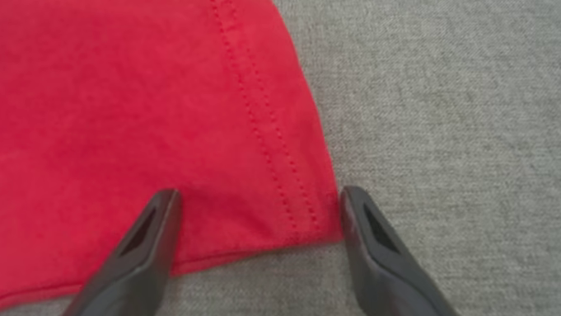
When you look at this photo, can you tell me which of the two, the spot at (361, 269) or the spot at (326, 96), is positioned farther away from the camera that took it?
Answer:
spot at (326, 96)
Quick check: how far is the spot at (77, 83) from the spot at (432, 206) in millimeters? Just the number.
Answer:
98
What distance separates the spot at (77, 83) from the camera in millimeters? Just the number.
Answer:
105
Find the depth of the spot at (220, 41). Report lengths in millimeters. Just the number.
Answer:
107
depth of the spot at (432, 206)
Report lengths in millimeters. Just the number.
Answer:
105
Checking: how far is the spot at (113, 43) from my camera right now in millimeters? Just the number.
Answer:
105
